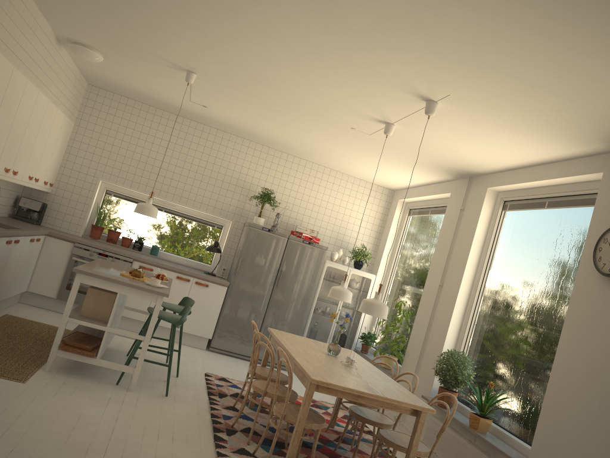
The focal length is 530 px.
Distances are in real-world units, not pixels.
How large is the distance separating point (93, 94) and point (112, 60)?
1694 mm

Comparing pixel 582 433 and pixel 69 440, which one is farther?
pixel 582 433

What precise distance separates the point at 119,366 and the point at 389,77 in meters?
3.16

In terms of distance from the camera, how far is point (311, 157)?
7.37 meters

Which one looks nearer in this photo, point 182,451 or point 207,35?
point 182,451

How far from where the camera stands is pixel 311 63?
3993 millimetres

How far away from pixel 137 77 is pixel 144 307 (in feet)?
9.13

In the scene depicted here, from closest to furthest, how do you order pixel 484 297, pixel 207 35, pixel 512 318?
pixel 207 35
pixel 512 318
pixel 484 297

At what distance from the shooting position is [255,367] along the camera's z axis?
4560 millimetres

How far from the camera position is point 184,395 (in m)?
4.76

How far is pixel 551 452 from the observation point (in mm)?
3630

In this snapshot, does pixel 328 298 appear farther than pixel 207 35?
Yes

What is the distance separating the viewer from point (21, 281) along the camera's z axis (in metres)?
6.00

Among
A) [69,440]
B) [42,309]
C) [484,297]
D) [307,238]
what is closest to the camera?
[69,440]

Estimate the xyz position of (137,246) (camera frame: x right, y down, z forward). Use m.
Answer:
(-2.28, 0.29, 7.17)

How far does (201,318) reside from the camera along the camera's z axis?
6802 millimetres

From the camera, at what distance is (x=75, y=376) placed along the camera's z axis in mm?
4393

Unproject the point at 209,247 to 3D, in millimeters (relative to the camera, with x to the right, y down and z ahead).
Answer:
(-1283, 306, 7133)

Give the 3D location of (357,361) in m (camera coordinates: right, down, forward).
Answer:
(0.47, 1.20, 4.67)

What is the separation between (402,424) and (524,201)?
8.60ft

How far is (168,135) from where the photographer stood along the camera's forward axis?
7266 millimetres

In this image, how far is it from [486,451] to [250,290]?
11.9 ft

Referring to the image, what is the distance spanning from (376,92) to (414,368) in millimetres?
3142
